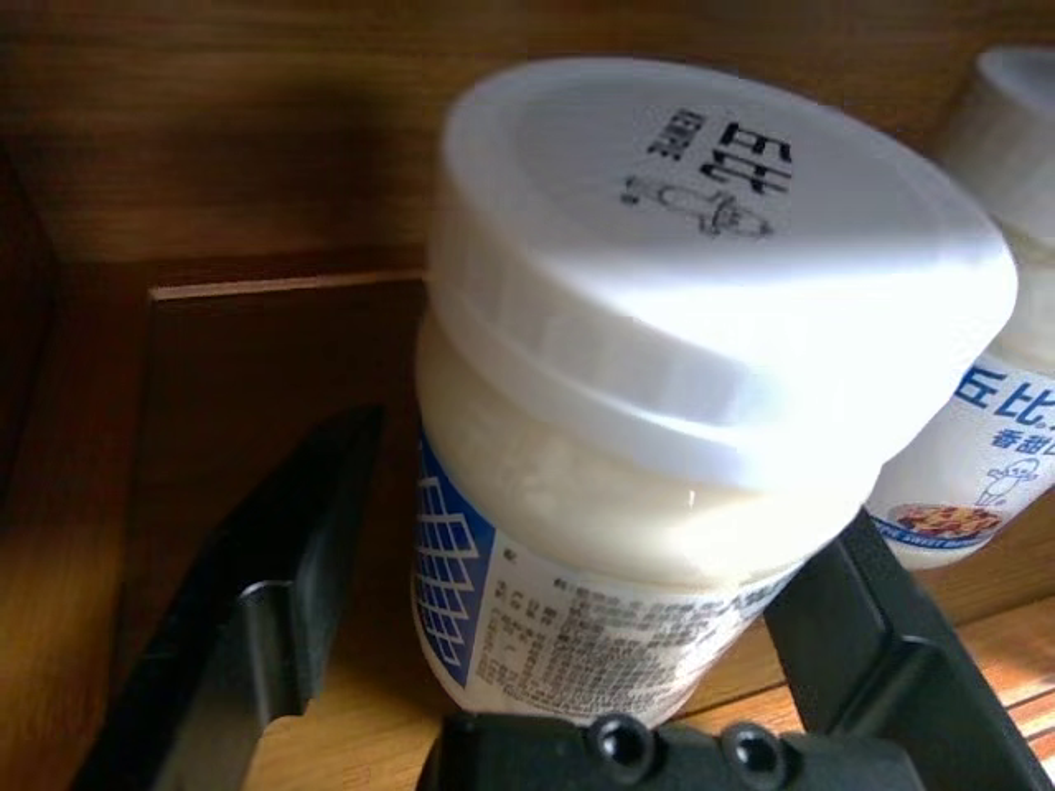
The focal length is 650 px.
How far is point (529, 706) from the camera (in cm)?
9.1
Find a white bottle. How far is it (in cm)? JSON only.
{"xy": [683, 256], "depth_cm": 5.4}
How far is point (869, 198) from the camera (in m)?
0.065
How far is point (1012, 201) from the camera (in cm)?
9.7
